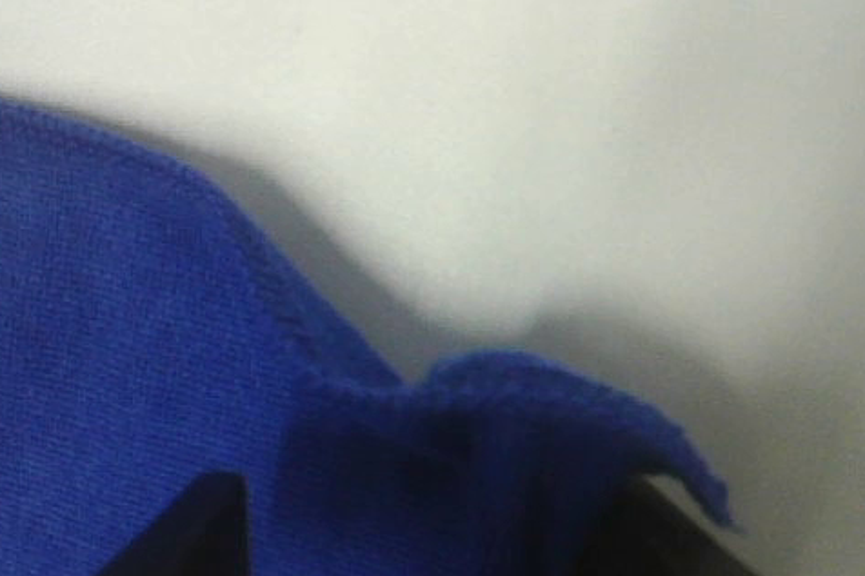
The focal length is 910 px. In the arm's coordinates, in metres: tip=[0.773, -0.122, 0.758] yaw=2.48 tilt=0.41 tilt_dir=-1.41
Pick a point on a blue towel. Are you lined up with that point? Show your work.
Blue towel: at (68, 335)
Spot straight below the gripper: (410, 535)
Error right in the picture ≈ -0.055 m
Error up in the picture ≈ 0.023 m
Picture right, in the arm's axes = (cos(yaw), sin(yaw)) = (cos(2.48), sin(2.48)) = (-0.789, 0.614)
Picture up, in the arm's axes = (-sin(yaw), cos(yaw)) = (-0.614, -0.789)
Move = error right * picture right + error up * picture up = -0.055 * (-0.789, 0.614) + 0.023 * (-0.614, -0.789) = (0.029, -0.052) m
Target = tip + move = (0.773, -0.122) + (0.029, -0.052) = (0.802, -0.174) m
Length of the move = sqrt(0.029^2 + (-0.052)^2) = 0.060 m
Lined up (within 0.02 m)? 0.060 >= 0.02, so no
